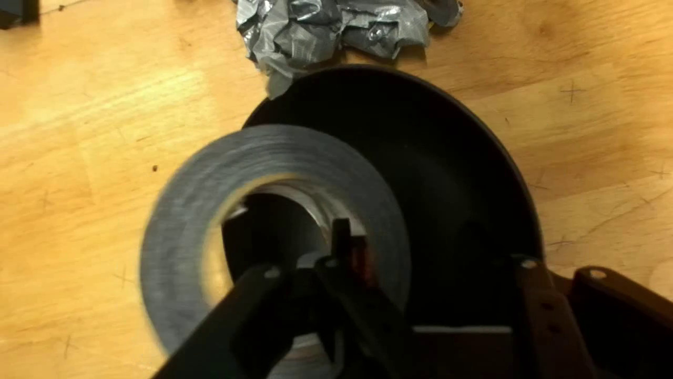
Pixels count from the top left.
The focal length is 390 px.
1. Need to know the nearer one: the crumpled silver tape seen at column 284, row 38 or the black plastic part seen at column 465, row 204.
The nearer one is the crumpled silver tape.
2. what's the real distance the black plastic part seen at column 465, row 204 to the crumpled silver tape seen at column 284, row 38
approx 0.149 m
